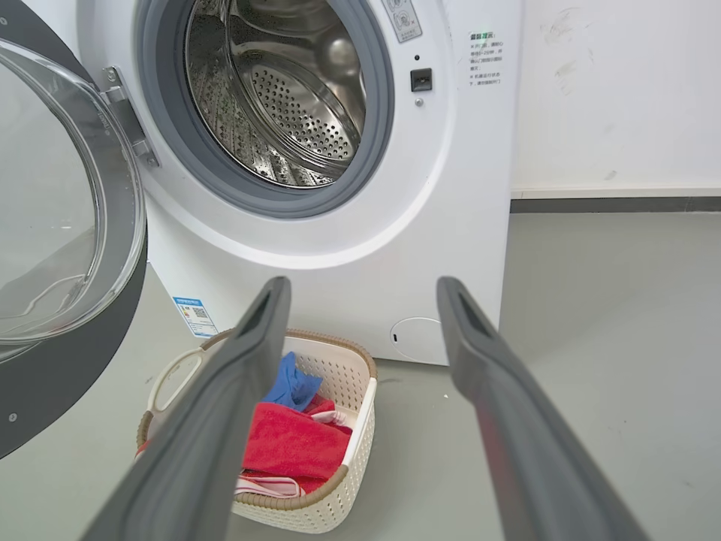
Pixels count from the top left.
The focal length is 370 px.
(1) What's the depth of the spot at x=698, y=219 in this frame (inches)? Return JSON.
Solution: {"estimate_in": 35.2}
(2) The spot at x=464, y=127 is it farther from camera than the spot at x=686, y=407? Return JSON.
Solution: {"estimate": false}
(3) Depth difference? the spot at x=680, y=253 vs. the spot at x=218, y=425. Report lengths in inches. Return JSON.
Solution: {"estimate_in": 29.1}
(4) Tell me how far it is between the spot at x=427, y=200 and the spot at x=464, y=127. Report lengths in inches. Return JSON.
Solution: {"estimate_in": 3.7}
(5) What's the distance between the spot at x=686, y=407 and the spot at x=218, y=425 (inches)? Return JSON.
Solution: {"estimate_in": 28.6}
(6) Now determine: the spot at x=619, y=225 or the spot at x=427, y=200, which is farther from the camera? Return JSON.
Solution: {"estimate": "spot at x=619, y=225"}
